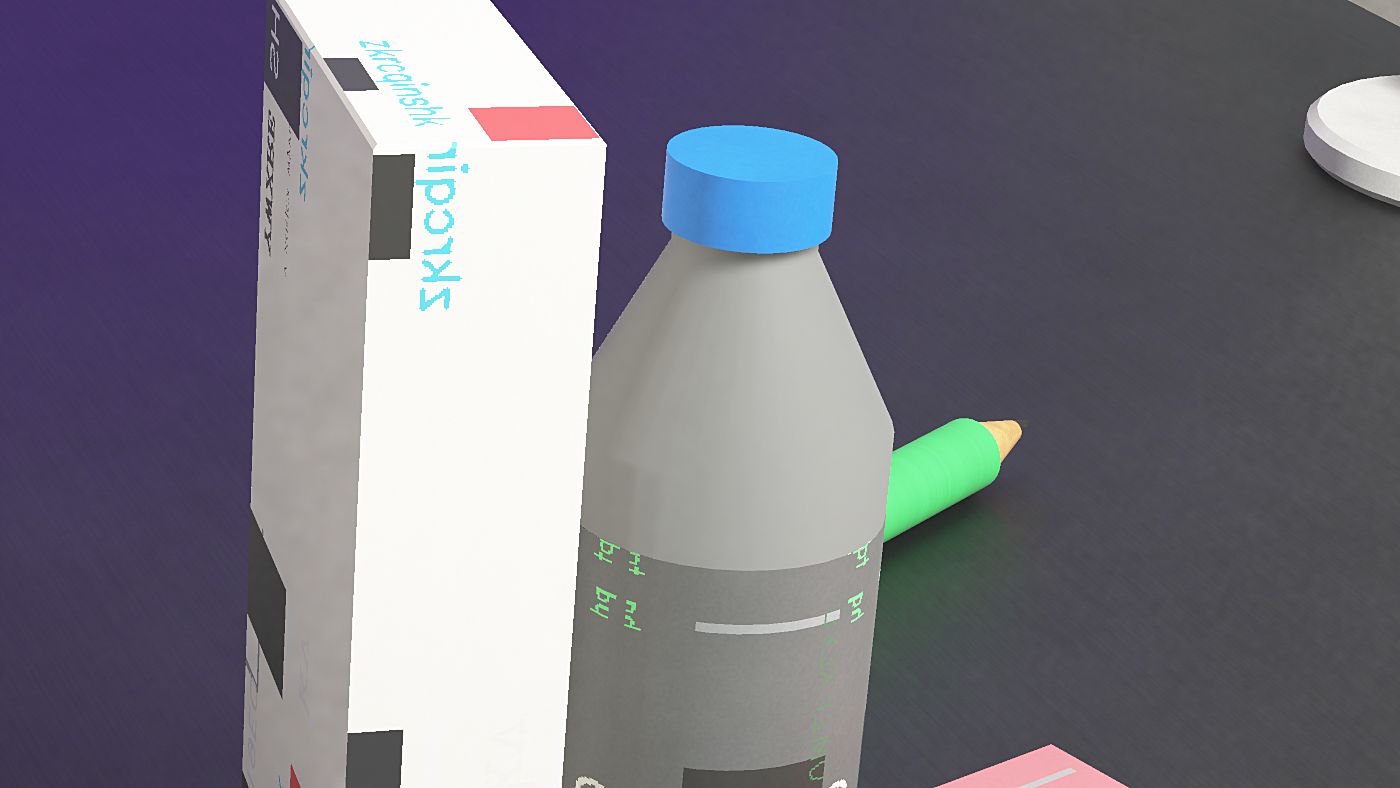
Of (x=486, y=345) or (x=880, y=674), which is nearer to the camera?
(x=486, y=345)

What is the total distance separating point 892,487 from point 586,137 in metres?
0.30

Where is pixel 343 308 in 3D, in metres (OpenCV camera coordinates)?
(-0.059, -0.014, 0.600)

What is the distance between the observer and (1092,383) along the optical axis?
0.99 m

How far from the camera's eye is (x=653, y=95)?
46.98 inches

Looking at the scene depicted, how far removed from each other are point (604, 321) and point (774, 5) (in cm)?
32.5

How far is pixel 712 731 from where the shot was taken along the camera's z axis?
64.2cm

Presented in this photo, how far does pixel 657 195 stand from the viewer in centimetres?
110.2

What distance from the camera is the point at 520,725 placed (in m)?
0.62

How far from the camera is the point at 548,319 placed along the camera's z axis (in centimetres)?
59.3

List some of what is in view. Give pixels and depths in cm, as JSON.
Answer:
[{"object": "bottle", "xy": [730, 493], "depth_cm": 62.5}]

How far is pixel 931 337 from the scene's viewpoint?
101.0 centimetres

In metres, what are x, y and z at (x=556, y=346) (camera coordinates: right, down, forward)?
(-0.024, -0.008, 0.595)

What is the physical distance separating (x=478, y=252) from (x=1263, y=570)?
35.2 cm

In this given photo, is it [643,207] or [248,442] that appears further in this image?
[643,207]

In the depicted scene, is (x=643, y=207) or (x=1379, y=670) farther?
(x=643, y=207)

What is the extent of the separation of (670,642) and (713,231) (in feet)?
0.24

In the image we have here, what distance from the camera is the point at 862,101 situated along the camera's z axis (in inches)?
47.42
